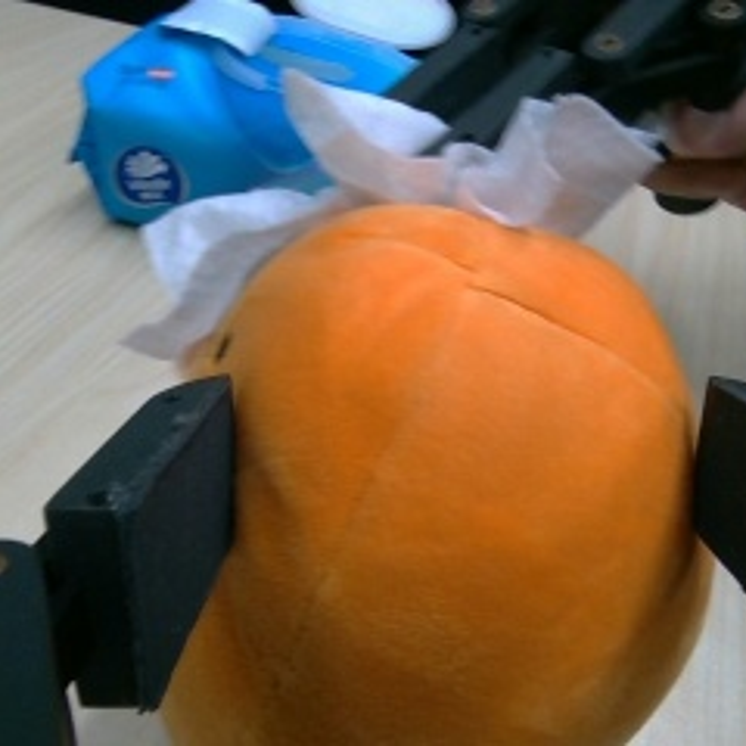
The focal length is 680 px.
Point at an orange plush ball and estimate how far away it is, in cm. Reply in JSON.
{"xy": [449, 480], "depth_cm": 8.3}
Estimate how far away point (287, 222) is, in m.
0.13
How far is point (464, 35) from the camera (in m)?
0.16
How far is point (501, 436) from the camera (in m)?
0.08
